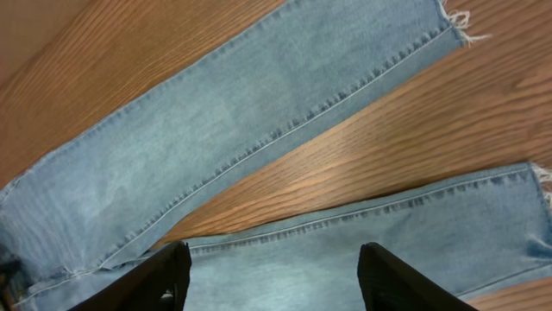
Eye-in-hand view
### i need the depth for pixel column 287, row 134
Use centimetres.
36.5 centimetres or so.

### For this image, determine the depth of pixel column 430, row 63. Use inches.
Around 12.0 inches.

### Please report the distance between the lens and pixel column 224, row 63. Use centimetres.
The camera is 37.5 centimetres from pixel column 224, row 63.

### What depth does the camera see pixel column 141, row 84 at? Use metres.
The camera is 0.422 metres from pixel column 141, row 84.

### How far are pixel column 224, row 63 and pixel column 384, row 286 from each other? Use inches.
Around 13.9 inches, point to point.

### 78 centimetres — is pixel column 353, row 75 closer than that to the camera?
Yes.

